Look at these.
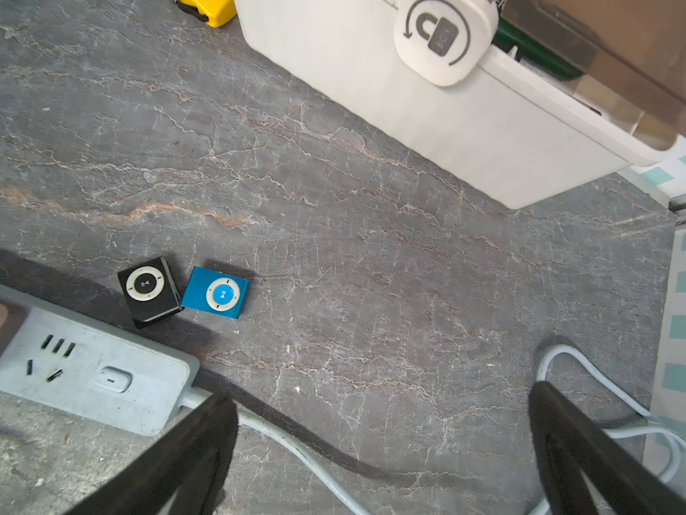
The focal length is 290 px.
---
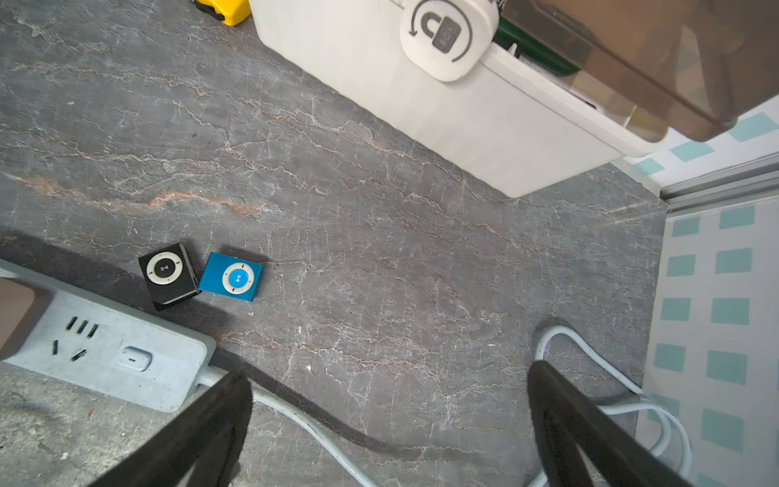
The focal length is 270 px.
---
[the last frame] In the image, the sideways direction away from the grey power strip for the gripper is right.
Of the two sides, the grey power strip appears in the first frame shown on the left.
